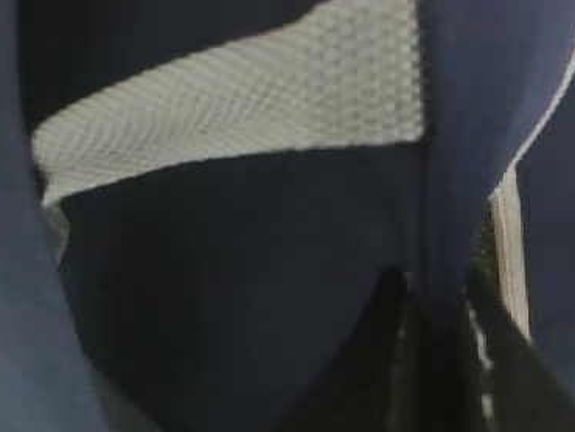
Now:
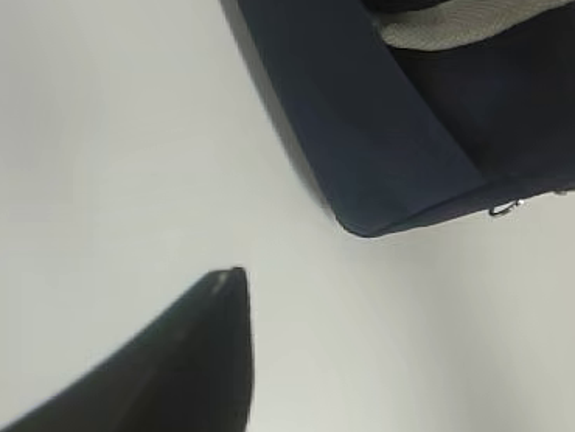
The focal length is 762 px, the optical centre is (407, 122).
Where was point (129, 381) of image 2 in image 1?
on the gripper
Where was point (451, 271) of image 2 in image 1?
hidden
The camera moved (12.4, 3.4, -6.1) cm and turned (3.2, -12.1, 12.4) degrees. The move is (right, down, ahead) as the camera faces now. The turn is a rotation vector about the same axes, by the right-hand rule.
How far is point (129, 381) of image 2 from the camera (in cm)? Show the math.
Same point in image 1: it moves with the camera, so can't triangulate
Depth by eye ≈ 8.5 cm
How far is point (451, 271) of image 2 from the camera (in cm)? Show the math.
Same point in image 1: hidden, so can't triangulate
Depth by eye ≈ 44.8 cm
